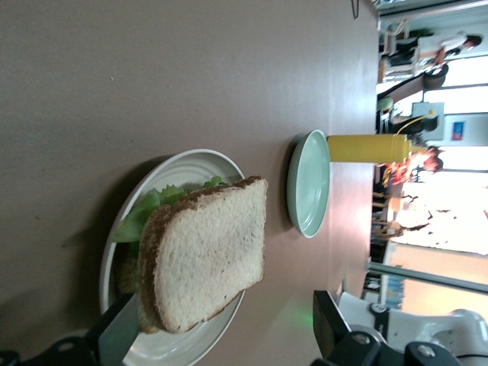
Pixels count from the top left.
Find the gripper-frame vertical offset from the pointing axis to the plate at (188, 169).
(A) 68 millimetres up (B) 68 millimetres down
(A) 68 millimetres up
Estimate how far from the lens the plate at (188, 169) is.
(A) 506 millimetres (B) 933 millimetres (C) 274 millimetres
(C) 274 millimetres
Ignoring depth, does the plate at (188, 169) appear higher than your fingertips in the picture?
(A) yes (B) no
(A) yes
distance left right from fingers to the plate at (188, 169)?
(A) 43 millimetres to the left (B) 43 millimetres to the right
(A) 43 millimetres to the left
